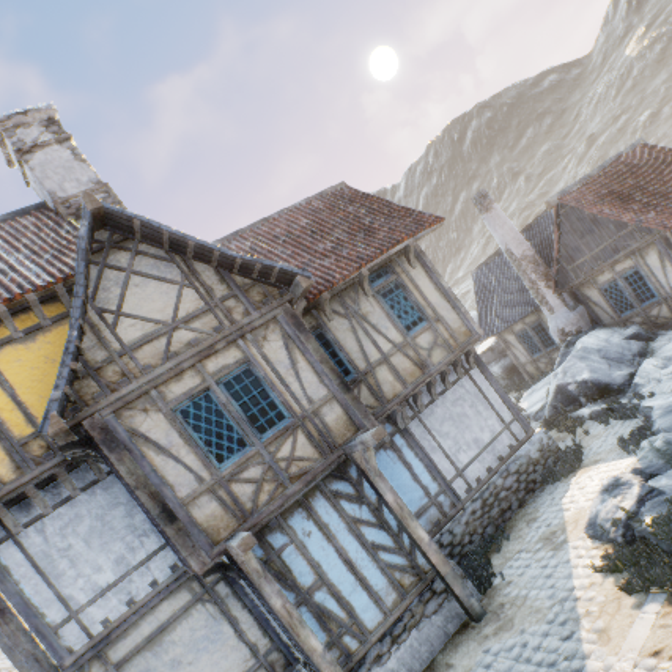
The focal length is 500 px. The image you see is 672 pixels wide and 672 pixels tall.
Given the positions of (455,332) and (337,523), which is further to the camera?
(455,332)

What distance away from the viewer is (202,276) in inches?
387

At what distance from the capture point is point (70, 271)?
10.7m

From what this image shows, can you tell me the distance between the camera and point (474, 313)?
2234 inches

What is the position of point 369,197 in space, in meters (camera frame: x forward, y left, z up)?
(14.74, -1.02, 3.87)

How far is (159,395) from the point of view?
28.9ft

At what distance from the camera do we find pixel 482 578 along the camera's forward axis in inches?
379

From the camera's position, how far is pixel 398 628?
8.67 meters

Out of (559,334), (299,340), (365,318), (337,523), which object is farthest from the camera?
(559,334)

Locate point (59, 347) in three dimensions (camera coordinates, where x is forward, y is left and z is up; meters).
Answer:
(10.32, 5.26, -0.27)

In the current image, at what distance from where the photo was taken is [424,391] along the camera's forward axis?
12.4m

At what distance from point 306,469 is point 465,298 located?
237 ft

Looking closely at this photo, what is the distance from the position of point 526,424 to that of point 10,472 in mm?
11429

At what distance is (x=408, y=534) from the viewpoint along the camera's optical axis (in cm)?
899

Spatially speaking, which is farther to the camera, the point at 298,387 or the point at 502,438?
the point at 502,438

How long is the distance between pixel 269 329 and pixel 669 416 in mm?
8608

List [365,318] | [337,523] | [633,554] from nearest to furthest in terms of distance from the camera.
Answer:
[633,554]
[337,523]
[365,318]

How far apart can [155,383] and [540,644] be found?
24.5ft

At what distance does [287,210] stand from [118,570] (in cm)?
981

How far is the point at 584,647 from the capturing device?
6.37 m

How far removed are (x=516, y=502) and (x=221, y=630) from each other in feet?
23.9

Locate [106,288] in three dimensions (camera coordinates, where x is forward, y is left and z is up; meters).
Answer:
(9.21, 3.88, 0.75)

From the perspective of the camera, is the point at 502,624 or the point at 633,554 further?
the point at 502,624
